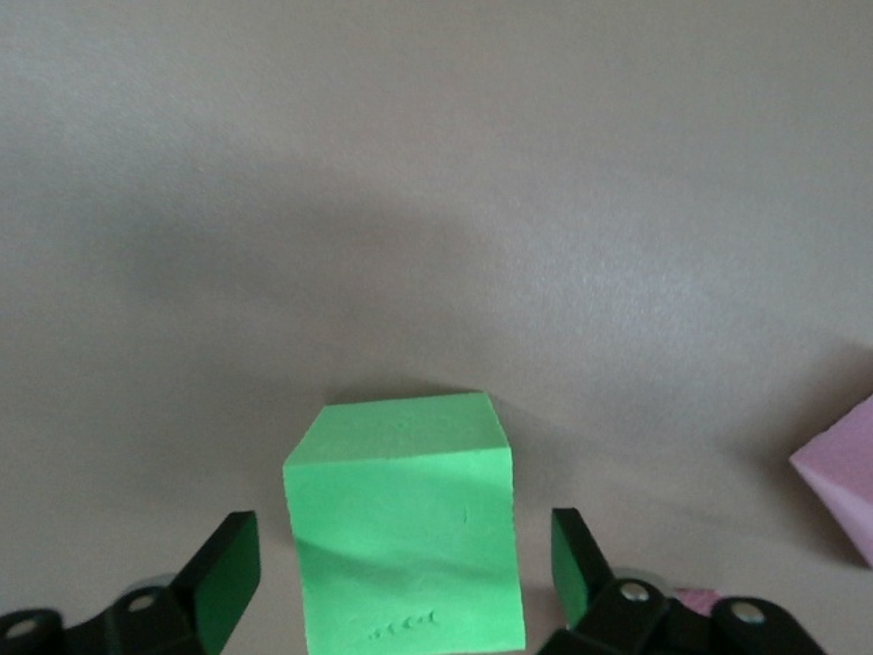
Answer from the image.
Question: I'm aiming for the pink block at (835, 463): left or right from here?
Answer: right

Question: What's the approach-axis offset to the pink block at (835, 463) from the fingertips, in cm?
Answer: about 2.2 cm

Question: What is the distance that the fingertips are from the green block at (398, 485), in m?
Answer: about 0.030 m

